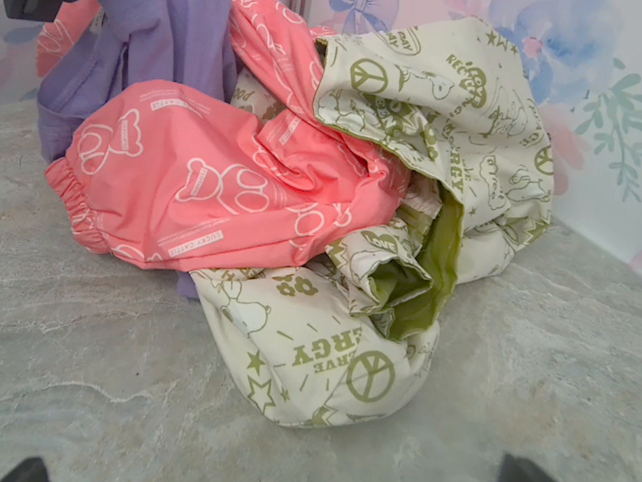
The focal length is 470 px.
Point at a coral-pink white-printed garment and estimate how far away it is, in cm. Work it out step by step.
Location: (188, 187)
Edges: (146, 82), (307, 259)
Apparent size = √((307 - 146)² + (259 - 82)²) = 239 px
True size ≈ 16.1 cm
Depth = focal length · true size / apparent size = 470 · 16.1 / 239 = 31.7 cm
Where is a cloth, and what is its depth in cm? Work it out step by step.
Location: (160, 36)
Edges: (42, 80), (227, 16)
Apparent size = √((227 - 42)² + (80 - 16)²) = 196 px
True size ≈ 15.3 cm
Depth = focal length · true size / apparent size = 470 · 15.3 / 196 = 36.7 cm
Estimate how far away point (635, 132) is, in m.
0.479
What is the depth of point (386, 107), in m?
0.341
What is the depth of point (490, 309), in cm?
42.3
